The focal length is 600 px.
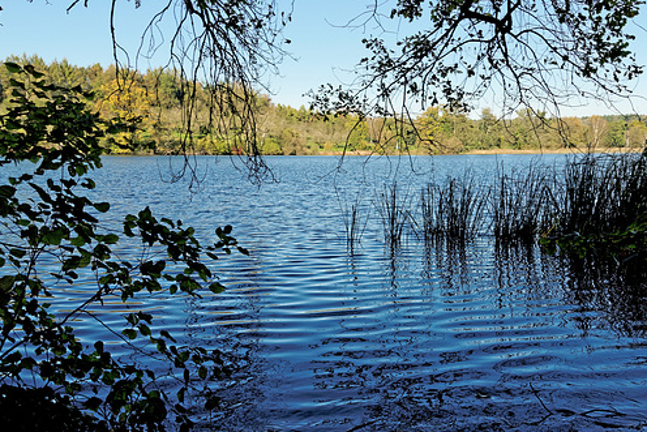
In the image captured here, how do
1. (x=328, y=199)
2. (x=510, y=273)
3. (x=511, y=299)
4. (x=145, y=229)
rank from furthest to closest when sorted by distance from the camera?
(x=328, y=199), (x=510, y=273), (x=511, y=299), (x=145, y=229)

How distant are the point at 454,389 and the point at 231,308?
3.38 m

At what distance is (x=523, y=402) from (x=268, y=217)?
521 inches

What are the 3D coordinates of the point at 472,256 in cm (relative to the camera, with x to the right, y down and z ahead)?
(263, 71, 1053)

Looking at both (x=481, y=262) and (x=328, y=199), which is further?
(x=328, y=199)

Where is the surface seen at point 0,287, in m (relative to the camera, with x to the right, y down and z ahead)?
(-1.19, 0.27, 2.26)

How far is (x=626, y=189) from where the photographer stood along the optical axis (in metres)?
9.21

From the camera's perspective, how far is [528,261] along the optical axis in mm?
10092

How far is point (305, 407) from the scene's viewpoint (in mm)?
4293

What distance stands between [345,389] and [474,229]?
26.2ft

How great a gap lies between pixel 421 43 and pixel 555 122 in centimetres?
106

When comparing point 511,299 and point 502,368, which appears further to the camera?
point 511,299

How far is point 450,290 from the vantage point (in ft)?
26.8

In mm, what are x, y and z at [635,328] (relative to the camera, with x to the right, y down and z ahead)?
(3255, 1168, 6194)

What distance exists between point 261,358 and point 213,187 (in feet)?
81.2

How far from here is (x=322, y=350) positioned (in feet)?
18.5

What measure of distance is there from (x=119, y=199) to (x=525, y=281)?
17446mm

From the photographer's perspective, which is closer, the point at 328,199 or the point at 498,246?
the point at 498,246

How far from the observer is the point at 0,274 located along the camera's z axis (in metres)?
8.55

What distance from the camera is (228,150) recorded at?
3655 mm

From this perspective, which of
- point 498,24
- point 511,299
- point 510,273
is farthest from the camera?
point 510,273

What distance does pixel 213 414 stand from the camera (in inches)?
164

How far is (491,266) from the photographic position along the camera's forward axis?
9.69m
